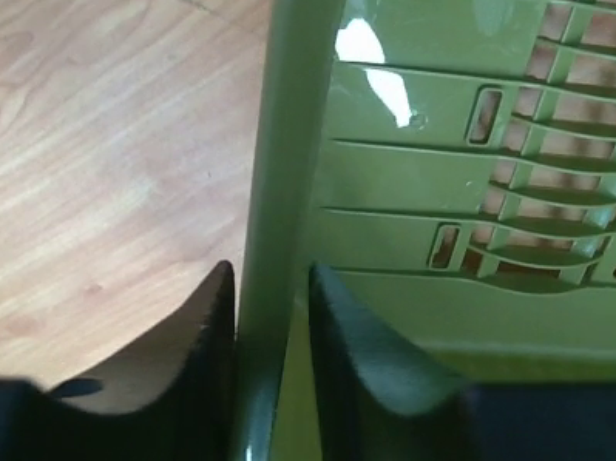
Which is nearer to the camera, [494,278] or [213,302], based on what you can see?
[213,302]

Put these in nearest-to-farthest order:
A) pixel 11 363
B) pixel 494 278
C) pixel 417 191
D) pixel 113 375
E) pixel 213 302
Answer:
pixel 113 375 → pixel 213 302 → pixel 417 191 → pixel 494 278 → pixel 11 363

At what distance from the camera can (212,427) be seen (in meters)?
0.103

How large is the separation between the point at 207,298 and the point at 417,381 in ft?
0.173

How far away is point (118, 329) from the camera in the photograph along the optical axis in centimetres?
32.4

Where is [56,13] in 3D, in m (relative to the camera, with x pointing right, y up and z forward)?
(-0.101, 0.088, 0.231)

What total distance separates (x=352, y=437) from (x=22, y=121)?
23.1 centimetres

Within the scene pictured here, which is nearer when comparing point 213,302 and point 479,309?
point 213,302

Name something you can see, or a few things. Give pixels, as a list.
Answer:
- olive-green basket (300, 63)

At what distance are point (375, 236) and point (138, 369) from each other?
171 mm

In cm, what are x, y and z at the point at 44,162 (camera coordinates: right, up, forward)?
(-12.1, 3.1, 26.7)

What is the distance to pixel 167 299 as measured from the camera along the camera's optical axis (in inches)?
12.39

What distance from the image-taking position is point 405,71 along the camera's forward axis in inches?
8.56

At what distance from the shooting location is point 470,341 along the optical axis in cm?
27.3

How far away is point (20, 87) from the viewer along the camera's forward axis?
9.71 inches

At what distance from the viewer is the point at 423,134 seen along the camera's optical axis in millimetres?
229

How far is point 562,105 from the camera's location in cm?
23.1

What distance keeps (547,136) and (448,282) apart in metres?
0.072
